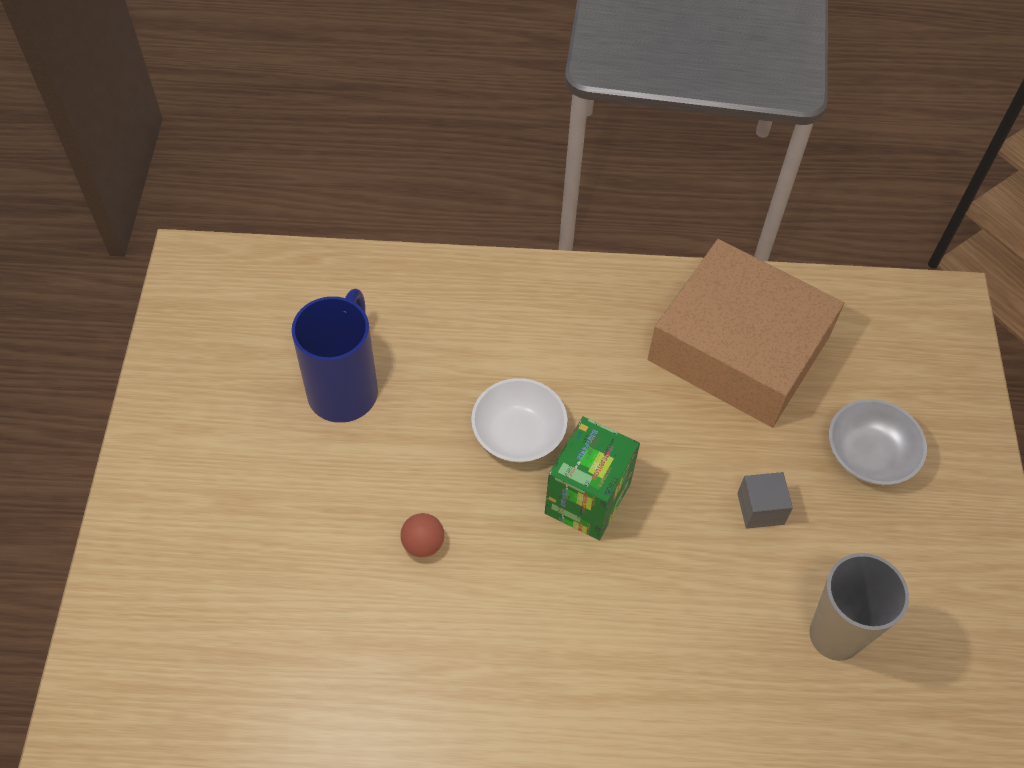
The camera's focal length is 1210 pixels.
- depth from camera for the bowl located at <519, 420>
- About 117.3 cm.
- What is the direct line distance between the box located at <744, 331> and the bowl located at <519, 420>?
- 23.3 cm or so.
- need distance pixel <192, 553> to the mug located at <341, 376>
- Roughly 21.0 cm.
- Estimate the distance from the camera to the mug located at <341, 376>.
- Depth: 110.2 cm.
- Between the box located at <744, 331> and pixel <494, 148>, what's closest to the camera?
- The box located at <744, 331> is nearer the lens.
- Can you tell how far pixel <779, 361> is from the camera?
- 114.6 cm.
